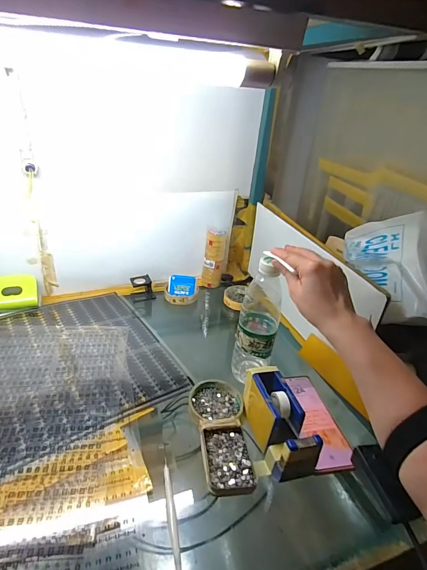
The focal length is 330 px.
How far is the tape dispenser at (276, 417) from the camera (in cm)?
44.7
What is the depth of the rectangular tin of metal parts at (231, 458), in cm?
44.0
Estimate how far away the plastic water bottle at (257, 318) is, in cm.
53.0
